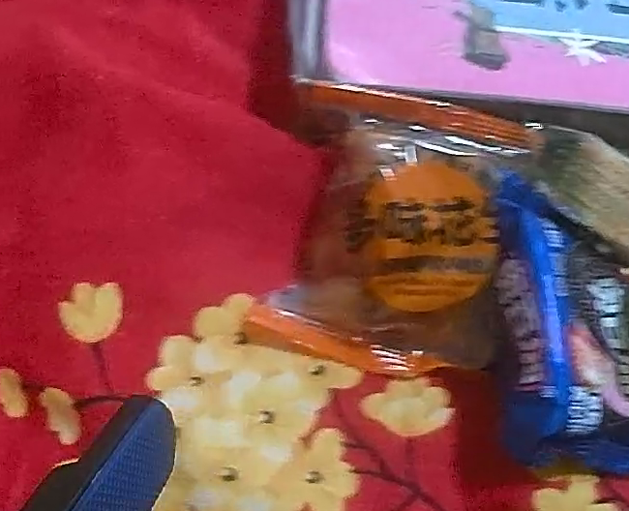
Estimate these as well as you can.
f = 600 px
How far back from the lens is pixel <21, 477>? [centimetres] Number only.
15.2
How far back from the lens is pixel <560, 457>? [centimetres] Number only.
15.1
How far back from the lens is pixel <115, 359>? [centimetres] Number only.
16.1
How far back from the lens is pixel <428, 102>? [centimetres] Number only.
16.4
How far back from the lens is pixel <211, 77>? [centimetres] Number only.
20.6
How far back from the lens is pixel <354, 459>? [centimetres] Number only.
15.1
